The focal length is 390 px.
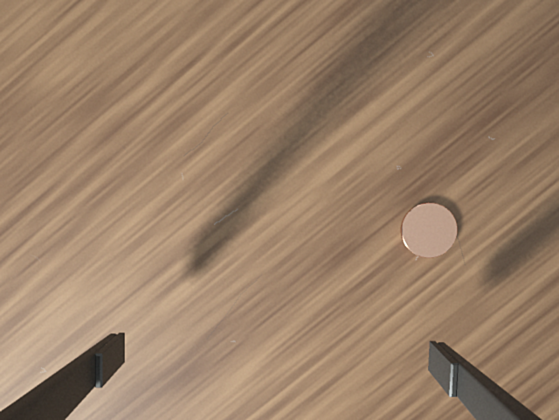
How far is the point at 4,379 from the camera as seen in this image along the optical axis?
0.509 ft

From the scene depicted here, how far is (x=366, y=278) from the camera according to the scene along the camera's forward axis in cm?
15.2

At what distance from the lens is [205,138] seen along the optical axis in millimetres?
150

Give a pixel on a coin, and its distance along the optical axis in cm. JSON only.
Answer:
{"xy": [429, 230], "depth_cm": 14.9}

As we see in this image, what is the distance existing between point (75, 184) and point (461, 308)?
15.9cm

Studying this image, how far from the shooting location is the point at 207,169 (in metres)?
0.151

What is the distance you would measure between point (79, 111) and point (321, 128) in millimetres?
94

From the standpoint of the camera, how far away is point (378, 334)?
0.503 feet

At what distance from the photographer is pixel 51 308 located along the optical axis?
6.05 inches

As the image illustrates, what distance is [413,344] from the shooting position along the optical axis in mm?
154

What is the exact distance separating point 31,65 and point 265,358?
0.477ft

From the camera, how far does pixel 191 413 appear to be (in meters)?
0.155

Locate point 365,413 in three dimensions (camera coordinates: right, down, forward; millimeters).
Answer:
(34, 81, 155)

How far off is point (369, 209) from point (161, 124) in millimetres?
87

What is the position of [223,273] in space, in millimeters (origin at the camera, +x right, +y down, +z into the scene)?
(-22, 25, 153)
